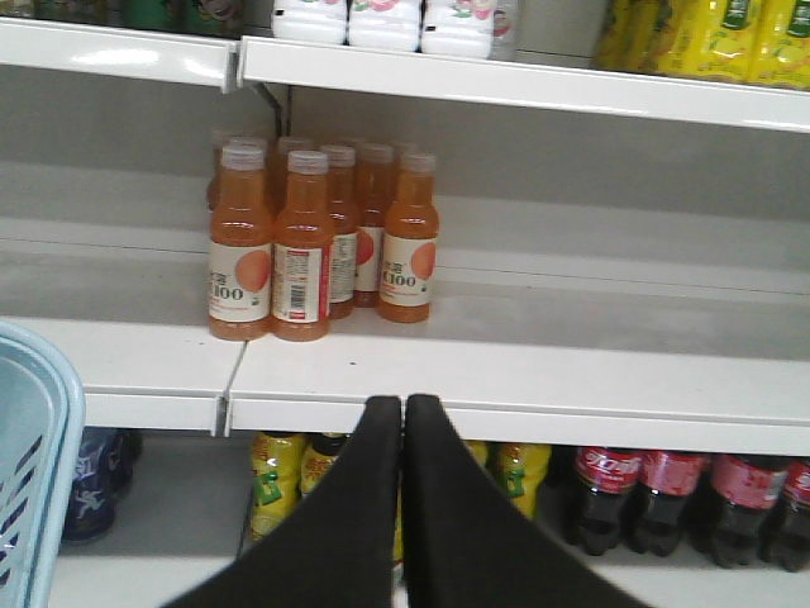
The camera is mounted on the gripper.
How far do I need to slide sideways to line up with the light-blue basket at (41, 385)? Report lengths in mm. Taken left-right from the claw, the light-blue basket at (41, 385) is located 179 mm left.
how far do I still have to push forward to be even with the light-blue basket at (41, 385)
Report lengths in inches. Measured along the approach axis, the fingertips are short of the light-blue basket at (41, 385) by 7.0 in.
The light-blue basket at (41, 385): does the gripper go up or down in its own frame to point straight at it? In the end effector's frame, pointing straight at the light-blue basket at (41, 385) requires the gripper to move down.
